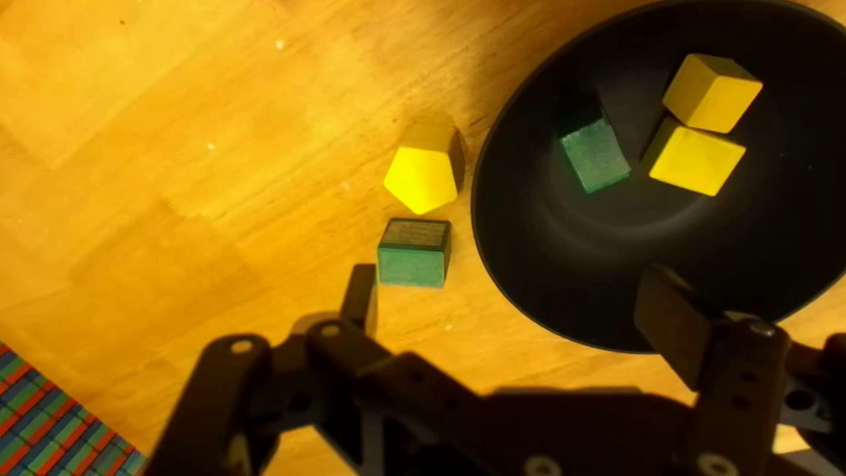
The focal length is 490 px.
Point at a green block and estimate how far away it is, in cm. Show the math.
Position in the image: (585, 133)
Edge pixels: (573, 107), (609, 185)
Apparent size = sqrt((609 - 573)^2 + (185 - 107)^2) = 86 px
Actual size: about 4.2 cm
Depth = focal length * actual size / apparent size = 490 * 4.2 / 86 = 23.9 cm
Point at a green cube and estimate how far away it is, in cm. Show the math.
Position in the image: (412, 253)
Edge pixels: (377, 250), (448, 255)
Apparent size = sqrt((448 - 377)^2 + (255 - 250)^2) = 71 px
Actual size: about 4.2 cm
Depth = focal length * actual size / apparent size = 490 * 4.2 / 71 = 29.0 cm
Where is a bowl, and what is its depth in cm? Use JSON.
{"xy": [750, 240], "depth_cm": 25.2}
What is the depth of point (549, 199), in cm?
27.7
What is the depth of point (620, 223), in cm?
28.2
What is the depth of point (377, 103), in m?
0.276
